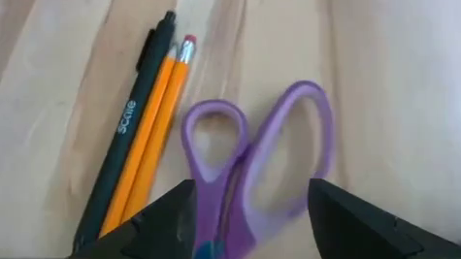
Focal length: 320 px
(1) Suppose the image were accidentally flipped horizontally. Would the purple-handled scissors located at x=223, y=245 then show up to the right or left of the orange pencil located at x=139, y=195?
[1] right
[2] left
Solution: [2] left
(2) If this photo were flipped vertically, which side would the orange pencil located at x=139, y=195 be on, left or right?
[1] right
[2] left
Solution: [2] left
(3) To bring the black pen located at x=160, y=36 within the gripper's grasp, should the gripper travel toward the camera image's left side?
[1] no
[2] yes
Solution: [2] yes
